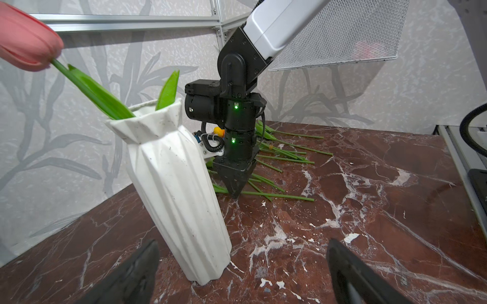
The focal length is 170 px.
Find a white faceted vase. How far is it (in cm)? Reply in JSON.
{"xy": [166, 168], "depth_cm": 16.7}
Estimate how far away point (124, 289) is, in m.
0.068
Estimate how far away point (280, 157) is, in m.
0.487
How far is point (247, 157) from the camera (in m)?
0.326
